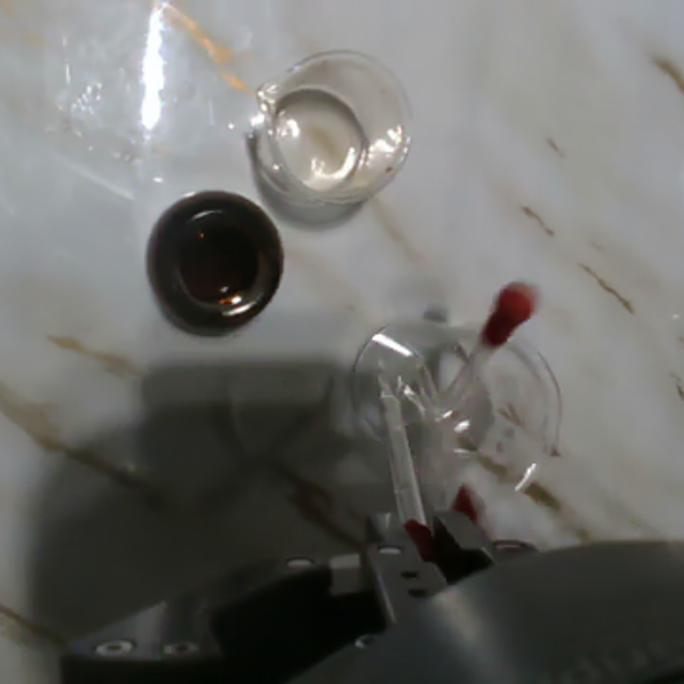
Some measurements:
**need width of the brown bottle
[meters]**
0.051 m

